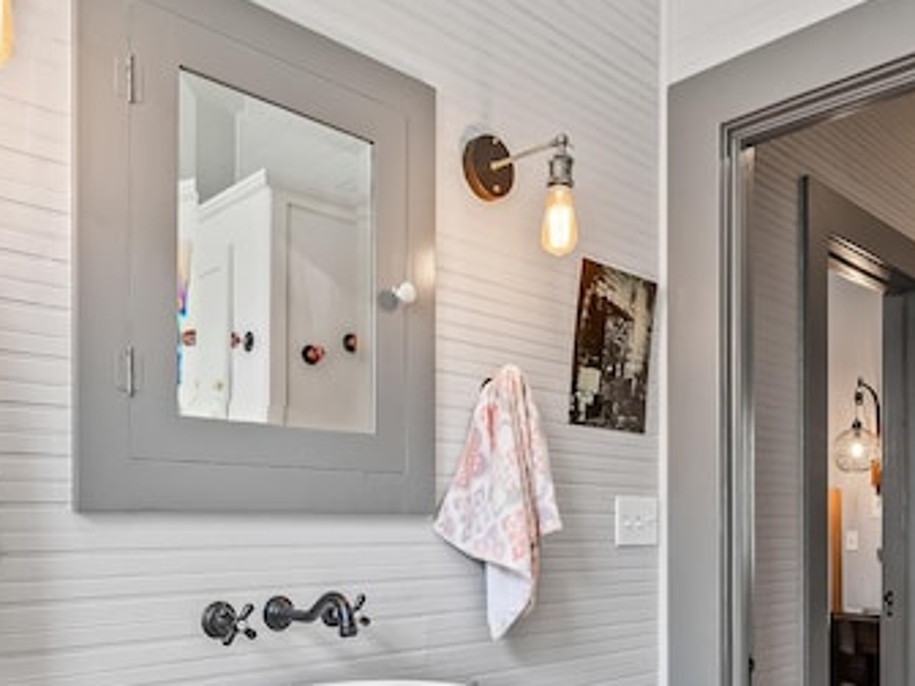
> Width across the pink floral hand towel @ [502, 496], please. (in m) Number only.
0.17
> Depth estimate for the pink floral hand towel @ [502, 496], please. (in m) Number only.
1.66
